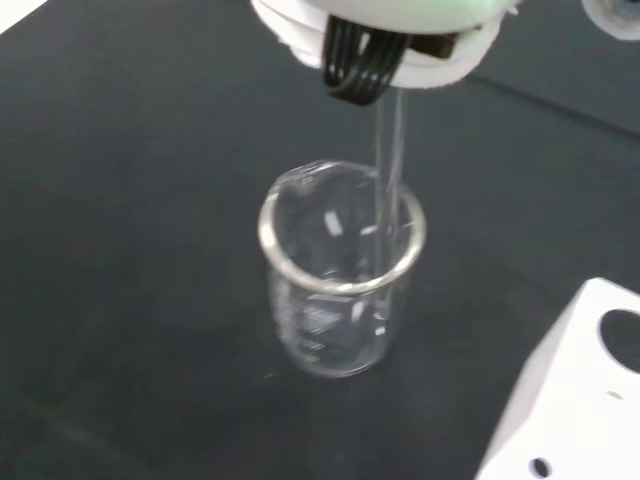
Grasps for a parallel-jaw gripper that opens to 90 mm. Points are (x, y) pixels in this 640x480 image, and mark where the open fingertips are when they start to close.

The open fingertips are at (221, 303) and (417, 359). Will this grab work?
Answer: No

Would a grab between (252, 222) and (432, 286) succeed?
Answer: Yes

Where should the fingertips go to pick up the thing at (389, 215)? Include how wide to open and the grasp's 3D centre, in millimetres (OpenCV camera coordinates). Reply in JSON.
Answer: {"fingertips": [[243, 249], [435, 269]], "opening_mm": 90, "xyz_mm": [7, 9, 283]}

